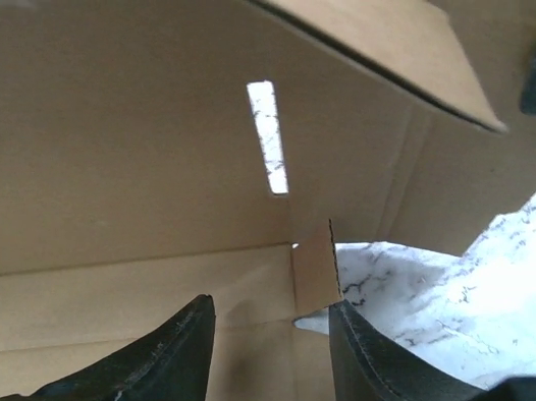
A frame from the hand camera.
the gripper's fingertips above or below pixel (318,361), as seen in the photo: above
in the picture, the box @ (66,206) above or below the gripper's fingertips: above
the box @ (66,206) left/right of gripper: left
